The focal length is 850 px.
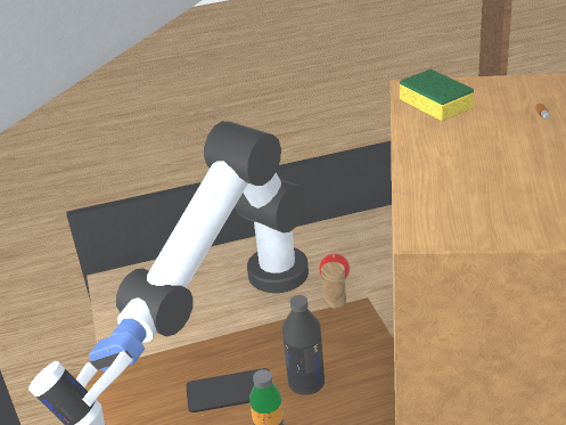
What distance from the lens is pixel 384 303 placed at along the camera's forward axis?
171.0 centimetres

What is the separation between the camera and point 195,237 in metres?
1.561

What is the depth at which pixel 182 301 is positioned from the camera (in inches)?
62.33

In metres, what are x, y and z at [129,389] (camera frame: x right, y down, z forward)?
(-0.284, 0.326, 1.569)

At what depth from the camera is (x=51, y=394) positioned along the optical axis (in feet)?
4.531

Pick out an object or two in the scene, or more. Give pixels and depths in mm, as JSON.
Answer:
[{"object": "sponge", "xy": [436, 95], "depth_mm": 1344}, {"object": "phone", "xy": [220, 391], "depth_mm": 1534}, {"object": "bottle", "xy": [267, 411], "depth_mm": 1373}]

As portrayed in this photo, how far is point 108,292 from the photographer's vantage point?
1.816 metres

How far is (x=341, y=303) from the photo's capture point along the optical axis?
5.607ft

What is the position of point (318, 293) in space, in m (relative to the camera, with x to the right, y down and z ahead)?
(0.073, 0.167, 1.754)

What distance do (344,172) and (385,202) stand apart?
14.6cm

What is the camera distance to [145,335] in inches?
60.71

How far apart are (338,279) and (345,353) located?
0.153m

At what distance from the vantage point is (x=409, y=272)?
1083mm
